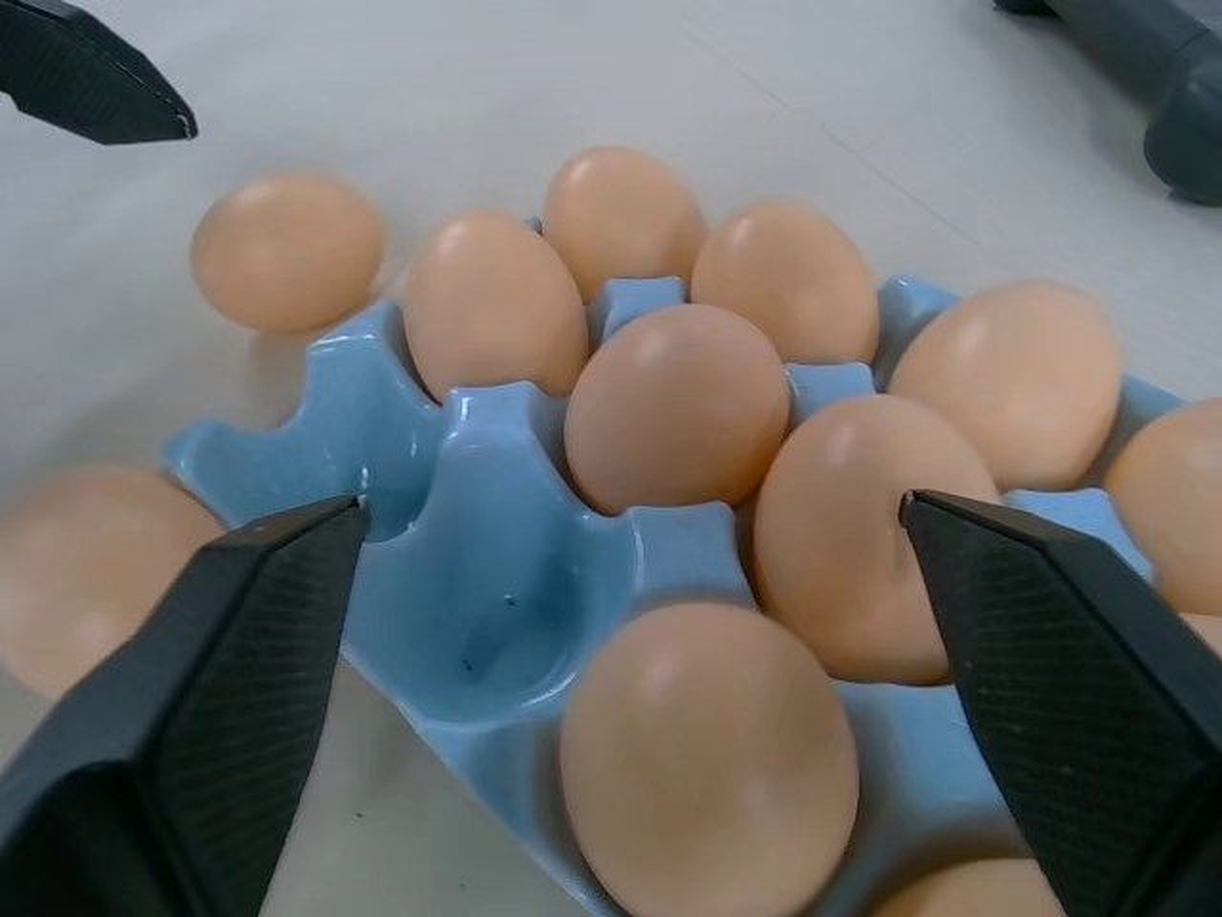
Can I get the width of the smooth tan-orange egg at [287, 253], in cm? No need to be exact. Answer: 5 cm
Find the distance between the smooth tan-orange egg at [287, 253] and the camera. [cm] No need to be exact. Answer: 20 cm
